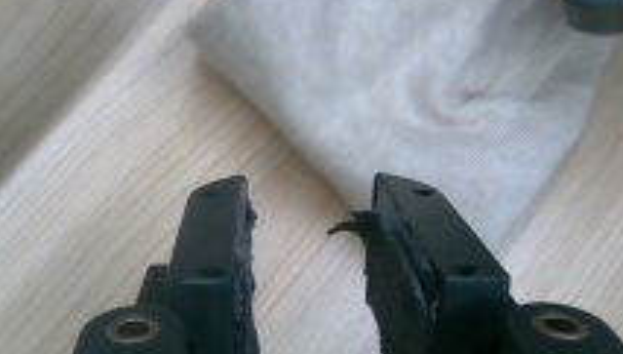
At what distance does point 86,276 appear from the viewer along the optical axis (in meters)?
0.140

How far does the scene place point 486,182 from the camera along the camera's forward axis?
0.531 feet

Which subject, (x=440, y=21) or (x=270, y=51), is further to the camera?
(x=440, y=21)

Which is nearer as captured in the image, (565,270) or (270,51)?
(270,51)

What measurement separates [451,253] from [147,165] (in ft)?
0.295

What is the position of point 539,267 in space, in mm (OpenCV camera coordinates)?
(59, 24, 168)

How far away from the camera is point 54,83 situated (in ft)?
0.486

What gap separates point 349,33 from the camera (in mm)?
153

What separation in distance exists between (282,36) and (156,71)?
0.110 ft

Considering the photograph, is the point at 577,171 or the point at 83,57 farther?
the point at 577,171

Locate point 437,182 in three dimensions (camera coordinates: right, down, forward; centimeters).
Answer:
(3.0, 0.2, 15.6)

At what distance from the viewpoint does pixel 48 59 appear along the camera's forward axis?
0.149 m

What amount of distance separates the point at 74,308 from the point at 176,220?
0.100 ft

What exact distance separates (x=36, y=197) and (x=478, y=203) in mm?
105

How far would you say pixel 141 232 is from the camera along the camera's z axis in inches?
5.71

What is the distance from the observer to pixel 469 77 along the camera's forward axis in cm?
16.7

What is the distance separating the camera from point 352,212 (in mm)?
158

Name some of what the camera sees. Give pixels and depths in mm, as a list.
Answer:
- cloth [422,51]: 162 mm
